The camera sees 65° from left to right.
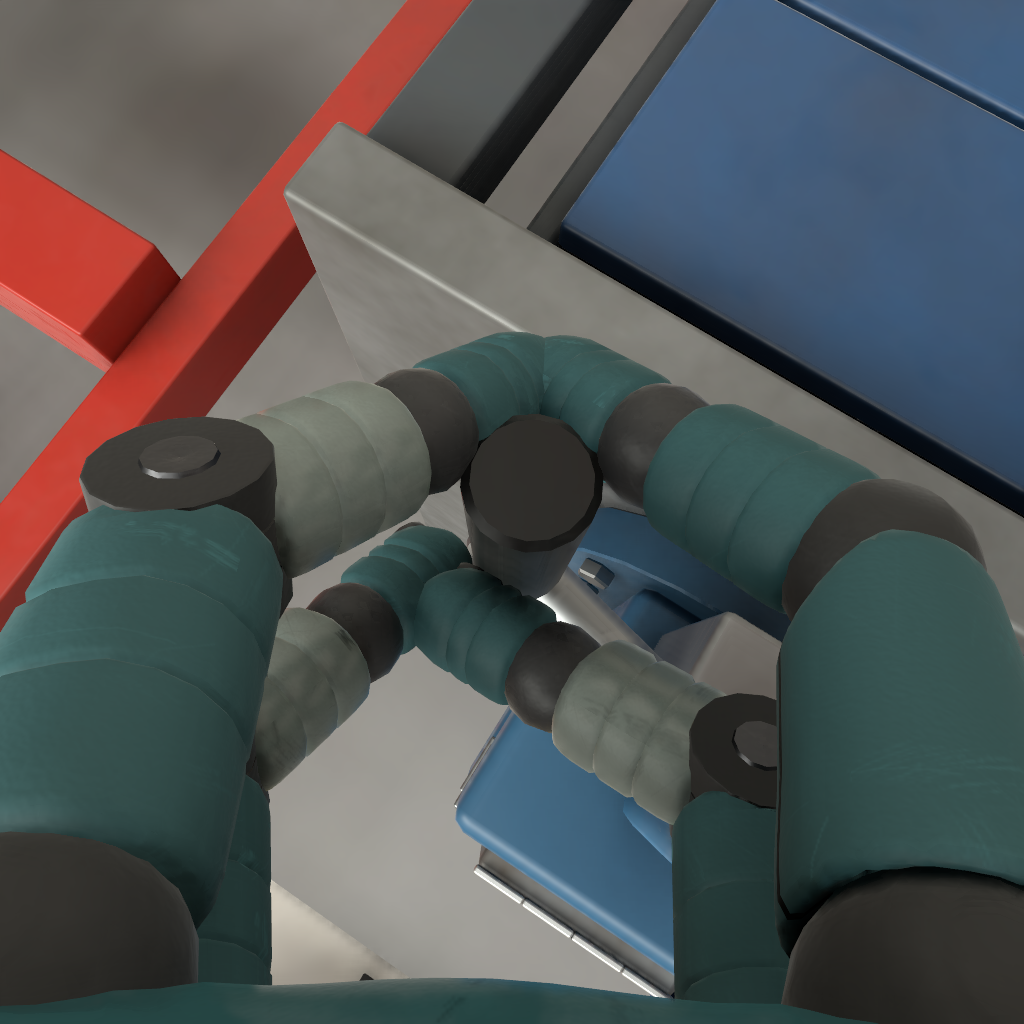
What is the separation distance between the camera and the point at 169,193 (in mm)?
1053

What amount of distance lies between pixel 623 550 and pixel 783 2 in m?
0.232

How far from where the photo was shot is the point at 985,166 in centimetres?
30.3

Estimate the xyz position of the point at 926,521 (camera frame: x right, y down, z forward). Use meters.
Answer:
(0.038, 0.001, 0.074)

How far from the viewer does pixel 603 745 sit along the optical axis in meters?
0.105

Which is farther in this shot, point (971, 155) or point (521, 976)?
point (521, 976)

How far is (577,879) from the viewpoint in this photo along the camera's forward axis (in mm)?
236

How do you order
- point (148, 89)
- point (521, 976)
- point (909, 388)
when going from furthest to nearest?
point (148, 89) → point (521, 976) → point (909, 388)

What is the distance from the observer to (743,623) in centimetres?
24.4

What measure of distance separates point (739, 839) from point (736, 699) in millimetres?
21

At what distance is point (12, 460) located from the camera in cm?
97.0

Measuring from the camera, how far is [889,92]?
1.014 ft

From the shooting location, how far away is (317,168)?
0.273 metres

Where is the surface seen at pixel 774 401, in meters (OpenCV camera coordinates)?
(0.084, -0.035, 0.257)

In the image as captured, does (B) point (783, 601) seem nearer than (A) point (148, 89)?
Yes

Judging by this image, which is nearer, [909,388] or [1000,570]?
[1000,570]

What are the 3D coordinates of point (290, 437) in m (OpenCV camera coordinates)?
(-0.023, -0.008, 0.083)

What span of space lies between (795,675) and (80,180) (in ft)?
4.061

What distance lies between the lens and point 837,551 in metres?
0.075

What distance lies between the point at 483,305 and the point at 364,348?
0.427ft

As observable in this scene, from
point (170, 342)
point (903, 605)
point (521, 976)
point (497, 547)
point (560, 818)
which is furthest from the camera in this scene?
point (521, 976)

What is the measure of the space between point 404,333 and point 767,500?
0.865 feet

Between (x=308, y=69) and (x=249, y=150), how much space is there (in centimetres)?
14.6
